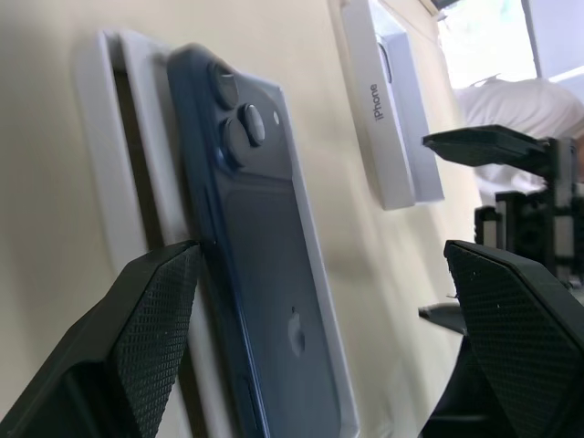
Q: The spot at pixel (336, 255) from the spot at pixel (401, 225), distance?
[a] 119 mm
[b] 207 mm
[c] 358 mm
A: a
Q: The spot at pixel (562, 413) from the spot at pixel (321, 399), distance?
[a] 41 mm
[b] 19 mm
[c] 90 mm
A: c
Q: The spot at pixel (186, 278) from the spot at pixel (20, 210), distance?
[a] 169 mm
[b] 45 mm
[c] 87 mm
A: b
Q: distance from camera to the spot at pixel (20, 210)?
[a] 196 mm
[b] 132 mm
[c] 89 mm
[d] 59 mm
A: c
